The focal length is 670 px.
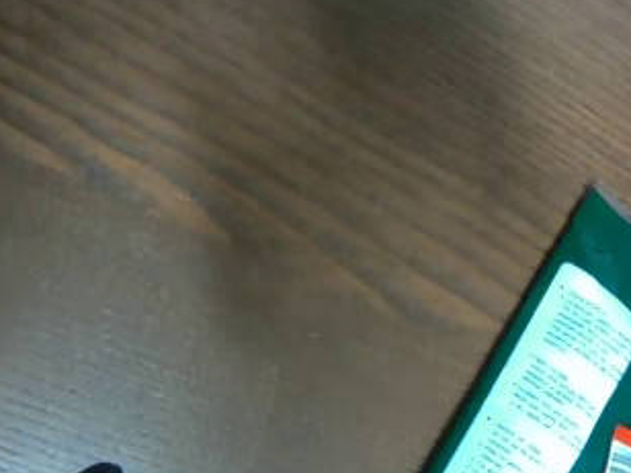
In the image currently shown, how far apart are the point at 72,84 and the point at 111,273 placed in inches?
2.90

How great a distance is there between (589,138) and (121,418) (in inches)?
9.62

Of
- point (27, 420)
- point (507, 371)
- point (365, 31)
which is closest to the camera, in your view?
point (27, 420)

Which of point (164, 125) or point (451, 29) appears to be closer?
point (164, 125)

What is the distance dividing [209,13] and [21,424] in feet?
0.574

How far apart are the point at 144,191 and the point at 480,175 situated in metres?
0.144

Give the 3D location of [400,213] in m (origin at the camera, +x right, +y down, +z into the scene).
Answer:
(0.038, -0.010, 0.292)

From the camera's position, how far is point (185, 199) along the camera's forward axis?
0.276 meters

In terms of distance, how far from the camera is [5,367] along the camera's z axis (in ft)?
0.840

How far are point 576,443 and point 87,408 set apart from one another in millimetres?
200

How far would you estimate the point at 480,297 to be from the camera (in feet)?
0.960

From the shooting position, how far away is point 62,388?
25.8 centimetres

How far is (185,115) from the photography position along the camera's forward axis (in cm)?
28.1

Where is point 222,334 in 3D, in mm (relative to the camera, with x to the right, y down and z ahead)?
(-35, 39, 271)

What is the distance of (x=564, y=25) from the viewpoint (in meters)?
0.323

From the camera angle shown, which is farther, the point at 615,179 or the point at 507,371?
the point at 615,179

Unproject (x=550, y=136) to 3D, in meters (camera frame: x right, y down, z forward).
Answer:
(0.114, -0.049, 0.312)

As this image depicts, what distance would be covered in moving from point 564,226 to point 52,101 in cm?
22.4

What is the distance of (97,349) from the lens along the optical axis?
0.262 m

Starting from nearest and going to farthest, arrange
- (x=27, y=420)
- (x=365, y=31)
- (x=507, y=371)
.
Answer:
(x=27, y=420) → (x=507, y=371) → (x=365, y=31)

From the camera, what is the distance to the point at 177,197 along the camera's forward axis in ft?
0.905

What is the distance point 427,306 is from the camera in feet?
0.944

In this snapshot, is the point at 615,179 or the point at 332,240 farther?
the point at 615,179
